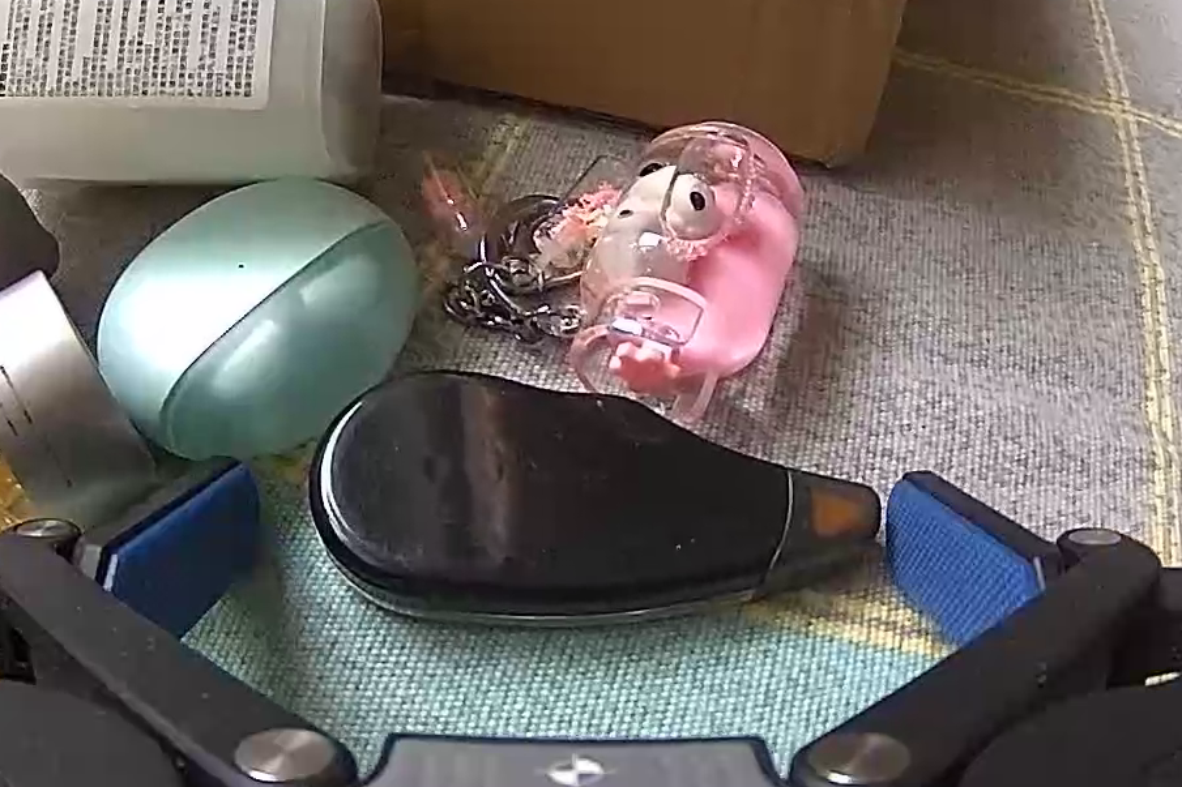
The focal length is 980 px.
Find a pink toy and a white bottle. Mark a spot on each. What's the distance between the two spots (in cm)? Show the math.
Pink toy: at (683, 276), depth ≈ 16.1 cm
White bottle: at (139, 63), depth ≈ 14.8 cm
Gap in the image plane ≈ 9.7 cm
Depth gap = 16.1 - 14.8 = 1.3 cm
Distance = √(gap in the image plane² + depth gap²) = √(9.7² + 1.3²) = 9.8 cm
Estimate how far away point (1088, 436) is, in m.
0.16
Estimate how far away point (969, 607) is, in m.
0.11
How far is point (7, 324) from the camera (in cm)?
12.3
